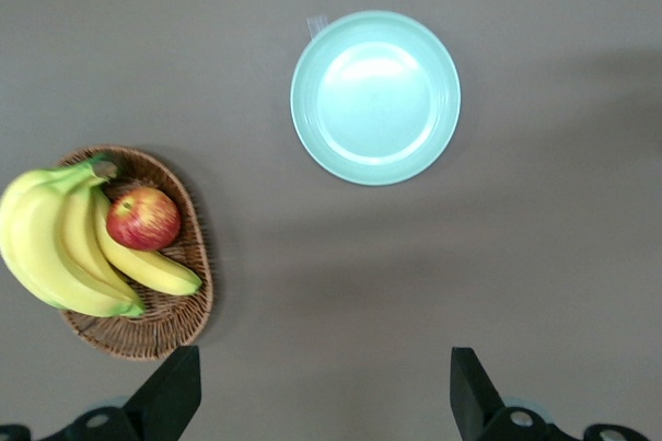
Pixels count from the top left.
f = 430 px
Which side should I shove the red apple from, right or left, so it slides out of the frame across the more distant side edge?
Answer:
left
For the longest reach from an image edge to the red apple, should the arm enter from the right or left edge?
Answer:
right
